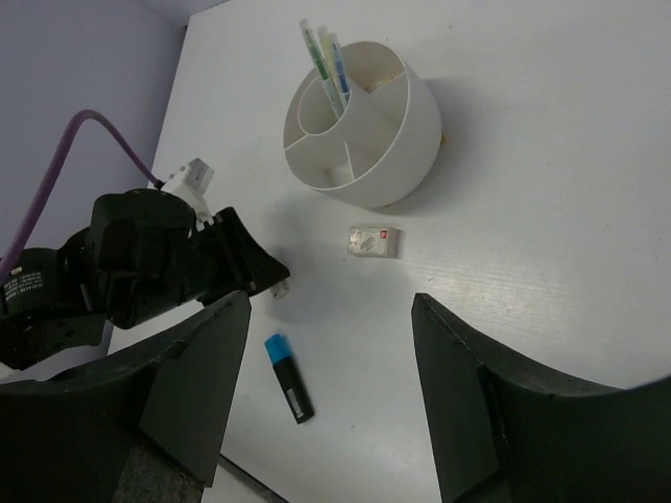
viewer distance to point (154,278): 34.2 cm
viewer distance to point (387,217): 44.6 cm
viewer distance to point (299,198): 53.1 cm
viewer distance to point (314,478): 44.2 cm
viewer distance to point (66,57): 70.0 cm
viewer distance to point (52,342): 31.0 cm
